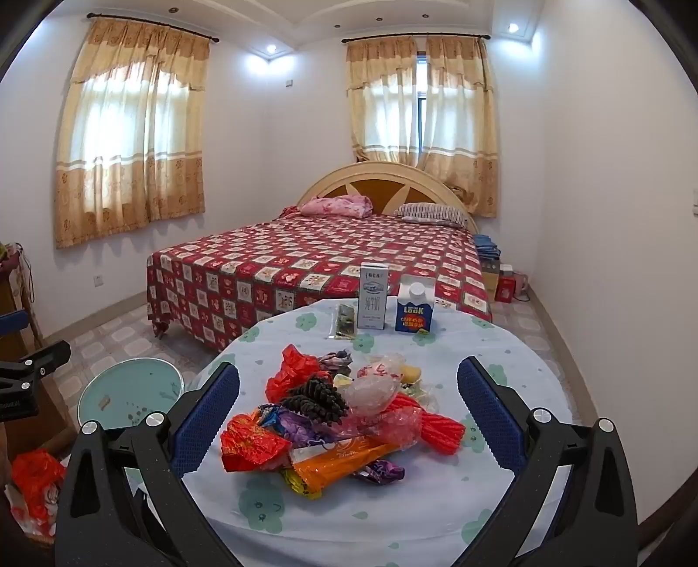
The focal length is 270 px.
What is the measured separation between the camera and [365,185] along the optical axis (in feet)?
8.72

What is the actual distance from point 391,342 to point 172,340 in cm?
158.6

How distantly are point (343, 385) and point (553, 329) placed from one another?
6.313 ft

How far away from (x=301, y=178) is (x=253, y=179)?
0.61 m

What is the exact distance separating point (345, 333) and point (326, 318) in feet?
0.23

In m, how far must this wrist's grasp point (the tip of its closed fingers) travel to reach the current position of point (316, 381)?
0.12

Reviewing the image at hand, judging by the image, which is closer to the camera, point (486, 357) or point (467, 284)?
point (486, 357)

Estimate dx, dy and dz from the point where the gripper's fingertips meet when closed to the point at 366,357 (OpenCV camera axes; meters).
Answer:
(0.035, 0.086, 0.327)

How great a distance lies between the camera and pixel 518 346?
45.1 centimetres

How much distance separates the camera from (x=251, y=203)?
3.02 m

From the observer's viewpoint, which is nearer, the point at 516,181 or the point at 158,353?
the point at 158,353

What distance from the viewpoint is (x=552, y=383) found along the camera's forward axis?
33.7cm

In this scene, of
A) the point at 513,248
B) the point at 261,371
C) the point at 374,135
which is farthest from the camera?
the point at 374,135

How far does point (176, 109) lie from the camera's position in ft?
5.62

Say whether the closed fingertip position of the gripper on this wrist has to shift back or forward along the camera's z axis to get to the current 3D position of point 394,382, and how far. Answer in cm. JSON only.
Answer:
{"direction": "forward", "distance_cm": 13.0}

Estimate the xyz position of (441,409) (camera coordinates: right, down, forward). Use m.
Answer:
(0.136, 0.173, 0.335)

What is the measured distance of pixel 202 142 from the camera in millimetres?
2110

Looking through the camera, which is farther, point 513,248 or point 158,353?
point 513,248

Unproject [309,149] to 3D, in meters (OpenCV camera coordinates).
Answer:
(-0.413, -1.573, 2.807)

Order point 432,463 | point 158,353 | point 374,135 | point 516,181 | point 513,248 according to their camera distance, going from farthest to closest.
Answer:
point 374,135
point 513,248
point 516,181
point 158,353
point 432,463

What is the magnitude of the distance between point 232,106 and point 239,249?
228.6 centimetres

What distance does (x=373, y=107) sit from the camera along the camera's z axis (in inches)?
93.50

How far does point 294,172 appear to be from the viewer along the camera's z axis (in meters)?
2.96

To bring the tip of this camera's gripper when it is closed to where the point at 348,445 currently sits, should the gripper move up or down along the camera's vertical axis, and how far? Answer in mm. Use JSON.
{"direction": "down", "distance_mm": 127}

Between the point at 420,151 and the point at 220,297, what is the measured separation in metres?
2.33

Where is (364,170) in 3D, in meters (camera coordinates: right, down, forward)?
(0.202, -1.203, 2.611)

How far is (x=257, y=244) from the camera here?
4.459 feet
